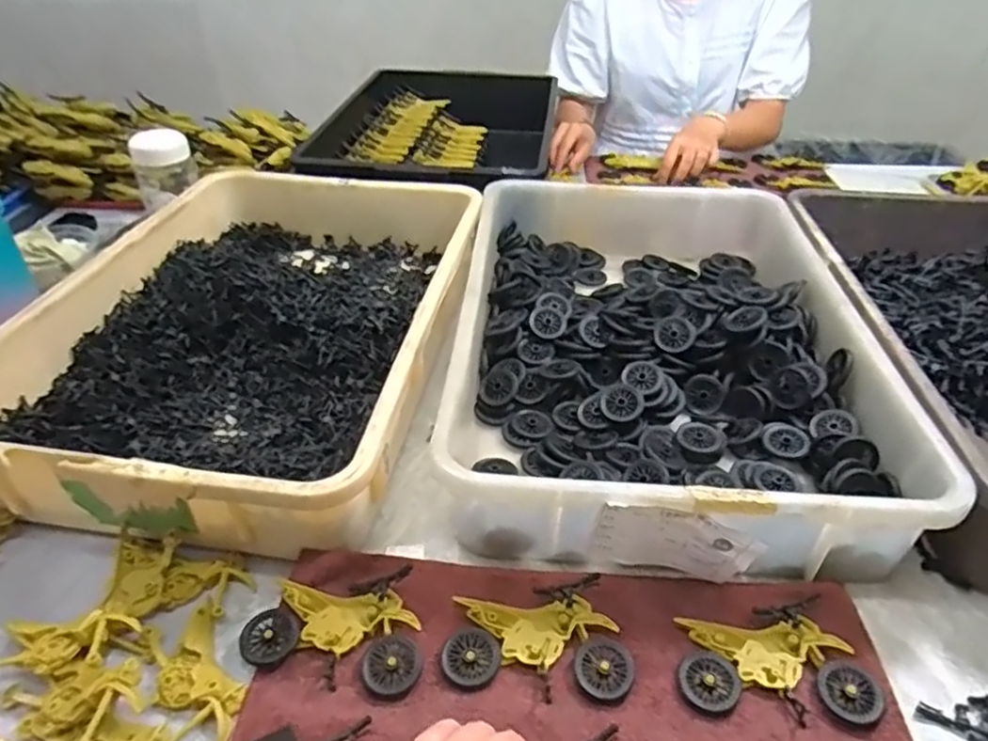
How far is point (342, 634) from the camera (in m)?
0.423
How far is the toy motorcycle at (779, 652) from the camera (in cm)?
42.1
